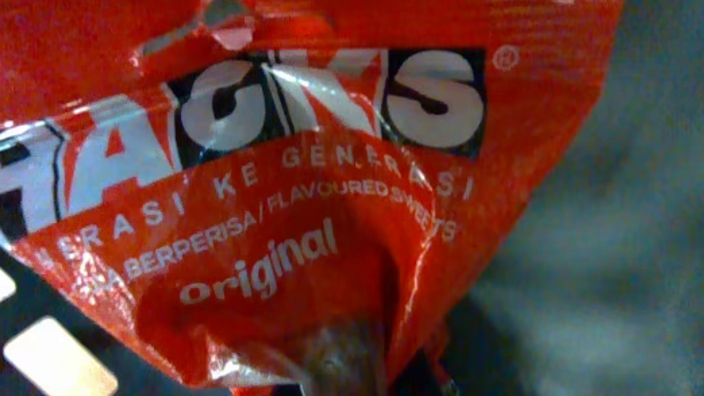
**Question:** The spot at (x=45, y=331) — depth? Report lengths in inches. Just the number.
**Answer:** 4.2

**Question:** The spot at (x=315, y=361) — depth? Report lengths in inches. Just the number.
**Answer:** 2.5

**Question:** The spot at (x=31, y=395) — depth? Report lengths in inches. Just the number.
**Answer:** 3.9

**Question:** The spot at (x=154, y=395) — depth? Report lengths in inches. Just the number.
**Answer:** 4.5

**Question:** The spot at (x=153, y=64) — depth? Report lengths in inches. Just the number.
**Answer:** 3.0

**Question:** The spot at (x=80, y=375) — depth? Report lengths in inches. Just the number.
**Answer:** 4.2

